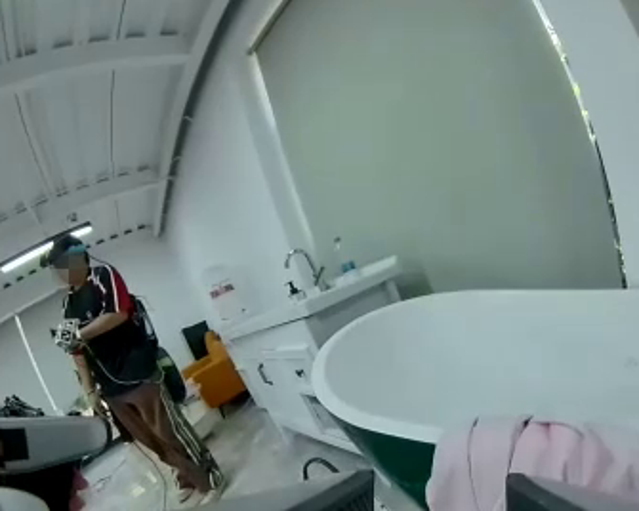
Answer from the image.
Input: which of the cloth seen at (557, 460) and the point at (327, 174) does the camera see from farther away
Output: the point at (327, 174)
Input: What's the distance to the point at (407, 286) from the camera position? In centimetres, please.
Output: It's 135.7 centimetres away.
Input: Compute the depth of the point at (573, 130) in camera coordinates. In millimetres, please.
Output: 673 millimetres or so.
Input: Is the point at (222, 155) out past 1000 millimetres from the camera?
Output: Yes
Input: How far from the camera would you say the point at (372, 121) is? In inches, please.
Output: 52.2 inches.
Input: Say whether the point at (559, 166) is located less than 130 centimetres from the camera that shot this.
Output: Yes
